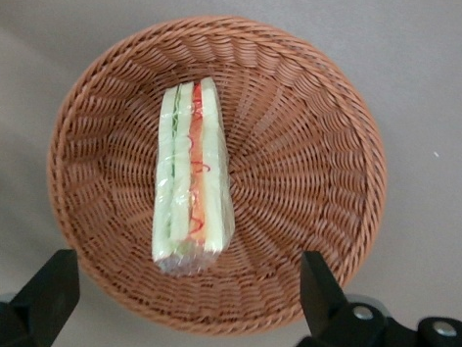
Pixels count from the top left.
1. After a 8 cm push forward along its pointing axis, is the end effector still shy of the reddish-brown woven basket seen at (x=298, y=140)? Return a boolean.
True
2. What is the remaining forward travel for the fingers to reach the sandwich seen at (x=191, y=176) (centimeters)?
11.7
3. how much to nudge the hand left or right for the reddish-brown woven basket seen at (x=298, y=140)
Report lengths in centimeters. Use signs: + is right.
+8.5
